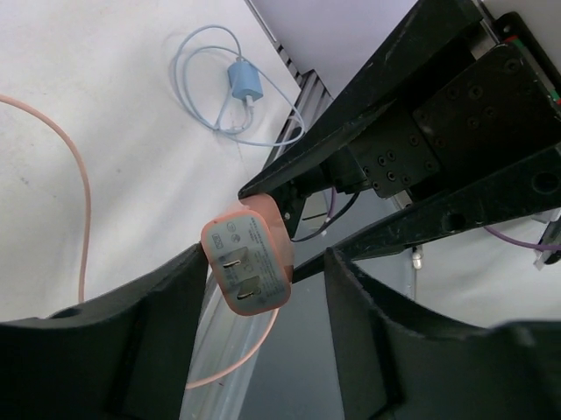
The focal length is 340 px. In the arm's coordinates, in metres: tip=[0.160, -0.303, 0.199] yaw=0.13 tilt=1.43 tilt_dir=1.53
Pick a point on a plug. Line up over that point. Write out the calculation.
Plug: at (246, 242)
Going straight down, the gripper lands at: (265, 252)
Gap right in the picture ≈ -0.018 m
Gap up in the picture ≈ -0.003 m
Picture right, in the arm's axes = (cos(yaw), sin(yaw)) = (cos(0.13), sin(0.13)) = (0.992, 0.130)
Picture up, in the arm's axes = (-sin(yaw), cos(yaw)) = (-0.130, 0.992)
Move = gap right × picture right + gap up × picture up = -0.018 × (0.992, 0.130) + (-0.003) × (-0.130, 0.992) = (-0.017, -0.005) m
New position = tip + move = (0.160, -0.303) + (-0.017, -0.005) = (0.143, -0.308) m
Length of the move = √((-0.017)² + (-0.005)²) = 0.018 m
Lined up before moving (within 0.02 m)? 0.018 < 0.02, so yes
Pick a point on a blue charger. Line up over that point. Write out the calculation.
Blue charger: at (244, 80)
Going straight down, the gripper lands at: (265, 252)
Gap right in the picture ≈ 0.118 m (as if seen from straight overhead; perspective puts the point's pixel left of the landing spot)
Gap up in the picture ≈ 0.311 m
Picture right, in the arm's axes = (cos(yaw), sin(yaw)) = (cos(0.13), sin(0.13)) = (0.992, 0.130)
Picture up, in the arm's axes = (-sin(yaw), cos(yaw)) = (-0.130, 0.992)
Move = gap right × picture right + gap up × picture up = 0.118 × (0.992, 0.130) + 0.311 × (-0.130, 0.992) = (0.077, 0.324) m
New position = tip + move = (0.160, -0.303) + (0.077, 0.324) = (0.237, 0.021) m
Length of the move = √(0.077² + 0.324²) = 0.333 m
Lined up before moving (within 0.02 m)? 0.333 ≥ 0.02, so no
